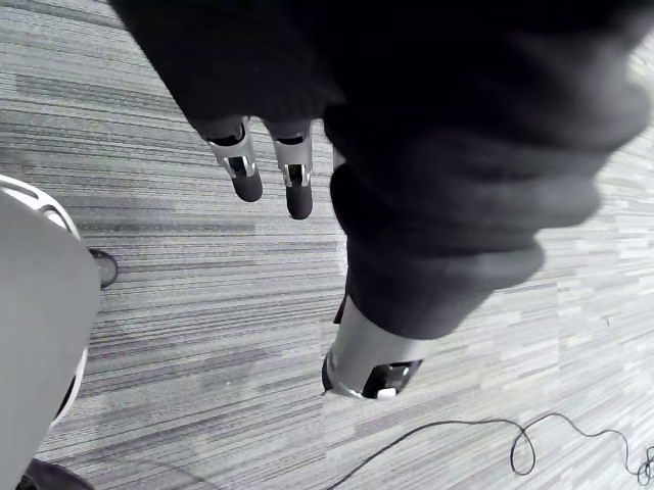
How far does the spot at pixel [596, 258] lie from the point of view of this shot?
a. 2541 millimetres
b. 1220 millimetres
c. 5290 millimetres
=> b.
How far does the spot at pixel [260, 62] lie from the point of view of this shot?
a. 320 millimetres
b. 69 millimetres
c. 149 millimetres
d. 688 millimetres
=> b.
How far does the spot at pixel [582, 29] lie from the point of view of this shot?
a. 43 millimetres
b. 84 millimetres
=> a.
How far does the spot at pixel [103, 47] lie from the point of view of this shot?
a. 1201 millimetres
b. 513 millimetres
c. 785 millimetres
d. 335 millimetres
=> b.
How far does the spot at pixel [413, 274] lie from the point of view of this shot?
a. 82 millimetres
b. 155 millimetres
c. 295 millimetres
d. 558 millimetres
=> a.
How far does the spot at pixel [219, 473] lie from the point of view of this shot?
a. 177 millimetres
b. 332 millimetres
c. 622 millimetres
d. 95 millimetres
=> c.
